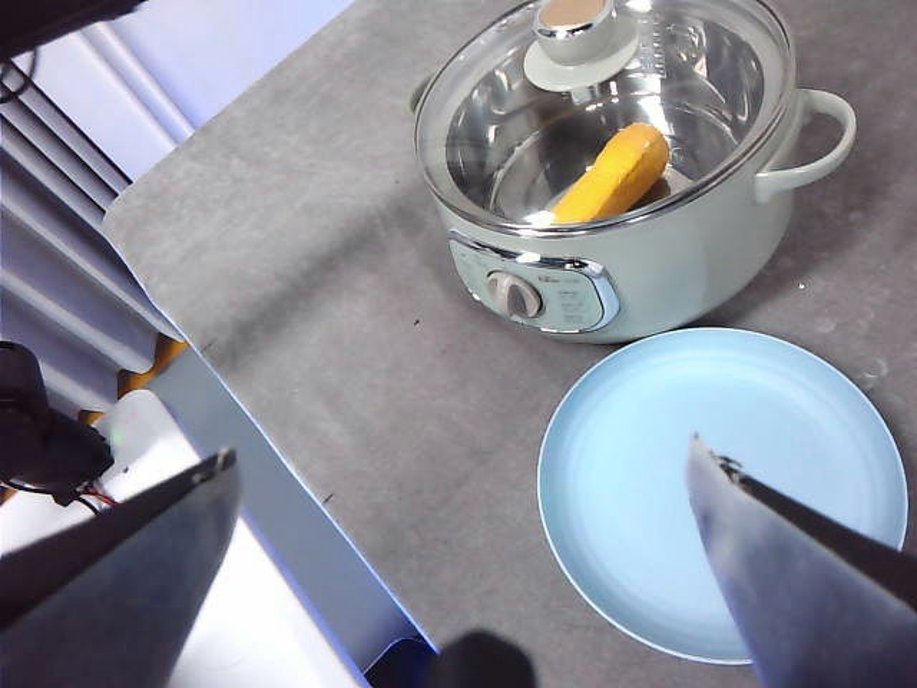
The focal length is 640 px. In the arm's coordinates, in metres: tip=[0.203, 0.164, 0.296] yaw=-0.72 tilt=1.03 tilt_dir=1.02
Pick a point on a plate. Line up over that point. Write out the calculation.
Plate: at (762, 400)
Spot straight below the gripper: below the image
Gap right in the image ≈ 0.120 m
Gap up in the image ≈ 0.157 m
Image right, in the arm's axes = (cos(yaw), sin(yaw)) = (cos(-0.72), sin(-0.72)) = (0.752, -0.659)
Image up, in the arm's axes = (-sin(yaw), cos(yaw)) = (0.659, 0.752)
Move = gap right * image right + gap up * image up = 0.120 * (0.752, -0.659) + 0.157 * (0.659, 0.752) = (0.194, 0.039) m
Goal = tip + move = (0.203, 0.164) + (0.194, 0.039) = (0.397, 0.203) m
Length of the move = sqrt(0.194^2 + 0.039^2) = 0.198 m
Lined up to begin with (within 0.02 m)? 0.198 >= 0.02, so no
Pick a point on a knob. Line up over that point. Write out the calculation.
Knob: at (513, 297)
Spot straight below the gripper: below the image
Gap right in the image ≈ -0.022 m
Gap up in the image ≈ 0.206 m
Image right, in the arm's axes = (cos(yaw), sin(yaw)) = (cos(-0.72), sin(-0.72)) = (0.752, -0.659)
Image up, in the arm's axes = (-sin(yaw), cos(yaw)) = (0.659, 0.752)
Move = gap right * image right + gap up * image up = -0.022 * (0.752, -0.659) + 0.206 * (0.659, 0.752) = (0.119, 0.169) m
Goal = tip + move = (0.203, 0.164) + (0.119, 0.169) = (0.322, 0.333) m
Length of the move = sqrt(0.119^2 + 0.169^2) = 0.207 m
Lined up to begin with (within 0.02 m)? 0.207 >= 0.02, so no
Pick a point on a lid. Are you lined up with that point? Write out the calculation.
Lid: at (505, 144)
Spot straight below the gripper: below the image
Gap right in the image ≈ -0.023 m
Gap up in the image ≈ 0.363 m
Image right, in the arm's axes = (cos(yaw), sin(yaw)) = (cos(-0.72), sin(-0.72)) = (0.752, -0.659)
Image up, in the arm's axes = (-sin(yaw), cos(yaw)) = (0.659, 0.752)
Move = gap right * image right + gap up * image up = -0.023 * (0.752, -0.659) + 0.363 * (0.659, 0.752) = (0.222, 0.288) m
Goal = tip + move = (0.203, 0.164) + (0.222, 0.288) = (0.425, 0.452) m
Length of the move = sqrt(0.222^2 + 0.288^2) = 0.364 m
Lined up (within 0.02 m)? 0.364 >= 0.02, so no
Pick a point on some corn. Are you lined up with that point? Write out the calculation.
Corn: at (628, 165)
Spot straight below the gripper: below the image
Gap right in the image ≈ 0.063 m
Gap up in the image ≈ 0.297 m
Image right, in the arm's axes = (cos(yaw), sin(yaw)) = (cos(-0.72), sin(-0.72)) = (0.752, -0.659)
Image up, in the arm's axes = (-sin(yaw), cos(yaw)) = (0.659, 0.752)
Move = gap right * image right + gap up * image up = 0.063 * (0.752, -0.659) + 0.297 * (0.659, 0.752) = (0.243, 0.182) m
Goal = tip + move = (0.203, 0.164) + (0.243, 0.182) = (0.446, 0.346) m
Length of the move = sqrt(0.243^2 + 0.182^2) = 0.304 m
Lined up (within 0.02 m)? 0.304 >= 0.02, so no
